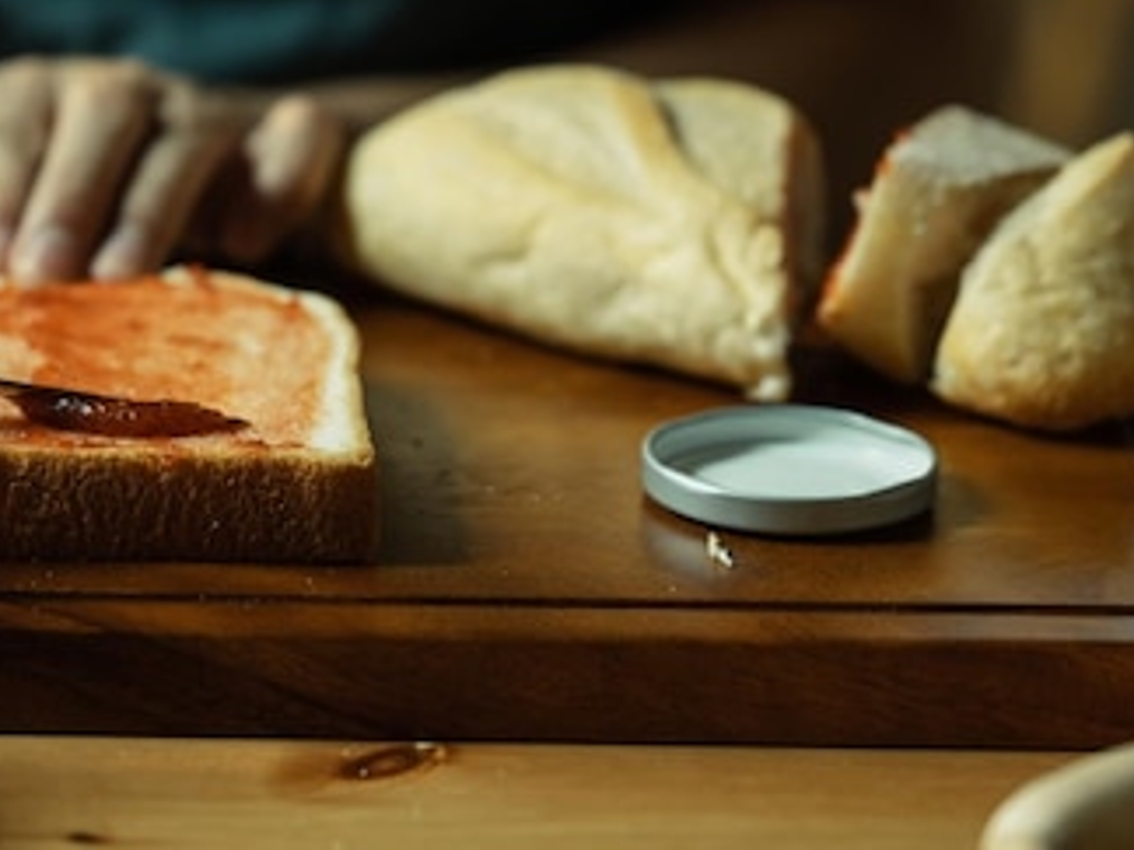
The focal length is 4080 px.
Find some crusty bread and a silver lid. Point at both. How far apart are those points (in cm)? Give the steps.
Crusty bread: pixel (134, 477), depth: about 94.6 cm
Silver lid: pixel (789, 470), depth: about 99.8 cm
Gap in the image plane: about 16.1 cm
Depth gap = 99.8 - 94.6 = 5.2 cm
Distance = sqrt(gap in the image plane^2 + depth gap^2) = sqrt(16.1^2 + 5.2^2) = 16.9 cm
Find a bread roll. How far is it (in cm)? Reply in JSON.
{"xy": [600, 215], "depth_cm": 109.7}
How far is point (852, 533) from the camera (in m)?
0.969
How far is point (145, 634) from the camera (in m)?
0.917
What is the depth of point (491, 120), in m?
1.159
